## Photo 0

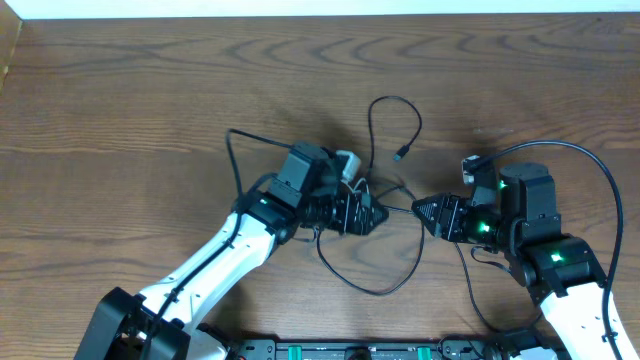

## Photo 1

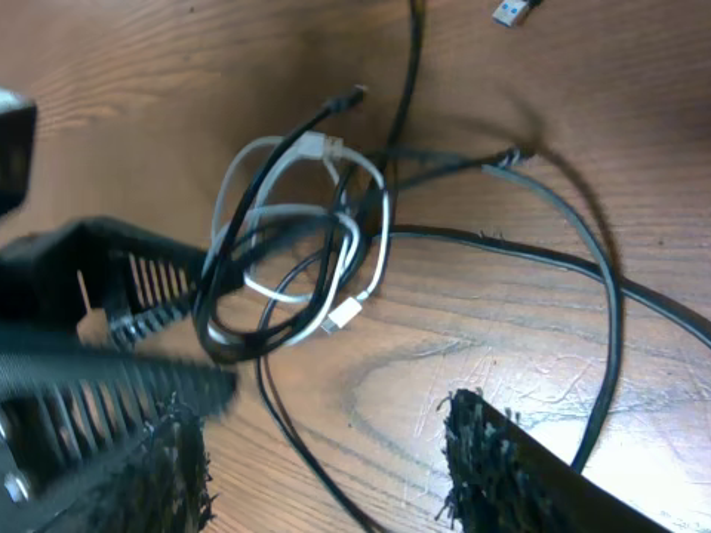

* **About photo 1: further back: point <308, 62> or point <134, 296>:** point <308, 62>
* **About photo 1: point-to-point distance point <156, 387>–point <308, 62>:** 25cm
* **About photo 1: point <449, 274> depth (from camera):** 26cm
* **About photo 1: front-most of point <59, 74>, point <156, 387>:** point <156, 387>
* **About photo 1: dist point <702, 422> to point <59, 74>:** 66cm
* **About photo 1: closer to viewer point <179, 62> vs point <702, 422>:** point <702, 422>
